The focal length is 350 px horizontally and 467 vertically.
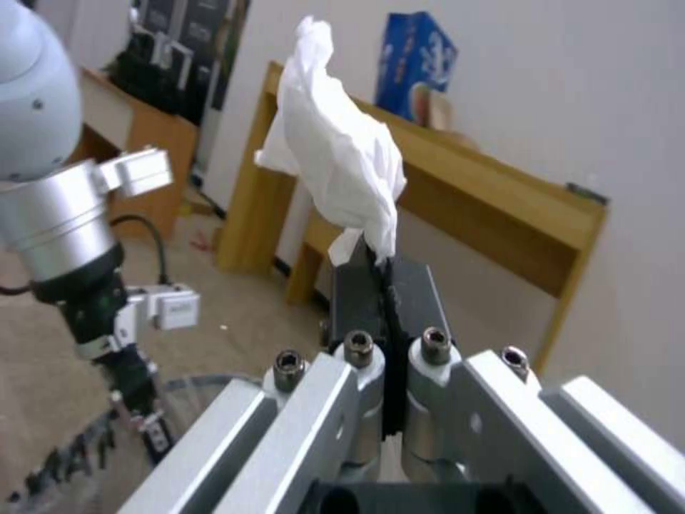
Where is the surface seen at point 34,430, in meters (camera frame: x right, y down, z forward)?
(-0.594, 0.252, 0.662)

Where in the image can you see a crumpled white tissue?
[335, 149]

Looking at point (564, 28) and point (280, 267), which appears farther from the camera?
point (280, 267)

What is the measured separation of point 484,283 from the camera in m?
1.343

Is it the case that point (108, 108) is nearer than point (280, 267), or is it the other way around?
point (108, 108)

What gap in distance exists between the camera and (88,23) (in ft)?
6.584

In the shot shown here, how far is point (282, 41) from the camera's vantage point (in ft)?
6.769

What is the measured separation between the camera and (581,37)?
1213 millimetres

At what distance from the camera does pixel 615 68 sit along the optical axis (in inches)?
45.72

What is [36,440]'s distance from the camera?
0.650 m

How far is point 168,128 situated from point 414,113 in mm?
1028

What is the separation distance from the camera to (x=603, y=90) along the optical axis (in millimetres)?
1178

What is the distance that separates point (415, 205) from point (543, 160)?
483 millimetres

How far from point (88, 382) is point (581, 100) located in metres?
1.616

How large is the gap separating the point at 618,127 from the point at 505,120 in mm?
355

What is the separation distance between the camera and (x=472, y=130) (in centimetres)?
141.0

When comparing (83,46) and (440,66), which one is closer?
(440,66)

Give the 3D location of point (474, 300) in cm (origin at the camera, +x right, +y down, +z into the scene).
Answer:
(51.2, 13.1, 136.3)
